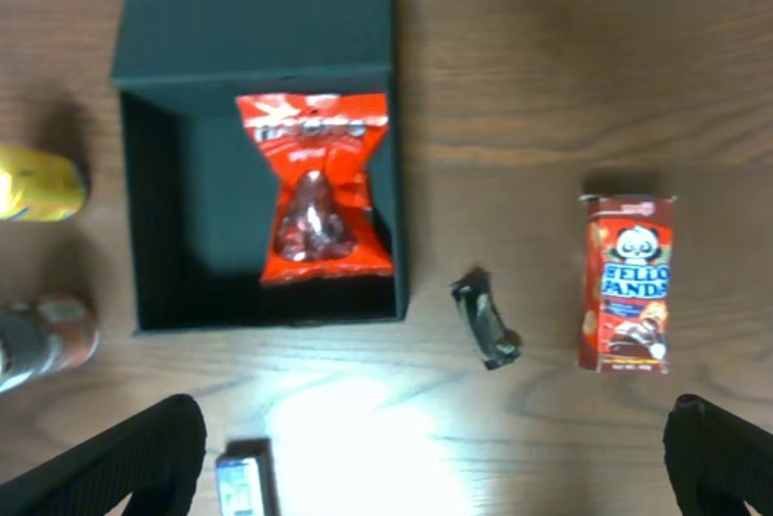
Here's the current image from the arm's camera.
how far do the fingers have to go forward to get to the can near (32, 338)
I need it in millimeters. 221 millimeters
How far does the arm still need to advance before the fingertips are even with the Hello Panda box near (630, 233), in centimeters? 27.4 centimeters
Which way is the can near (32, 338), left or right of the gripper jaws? Left
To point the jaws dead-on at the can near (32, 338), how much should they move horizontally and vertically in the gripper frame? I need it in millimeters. 300 millimeters to the left, 127 millimeters down
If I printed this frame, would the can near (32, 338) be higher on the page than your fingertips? Yes
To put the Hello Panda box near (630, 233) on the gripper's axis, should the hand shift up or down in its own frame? Down
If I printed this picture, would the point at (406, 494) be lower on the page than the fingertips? Yes
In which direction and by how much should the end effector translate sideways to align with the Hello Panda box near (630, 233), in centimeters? 15.2 centimeters to the right
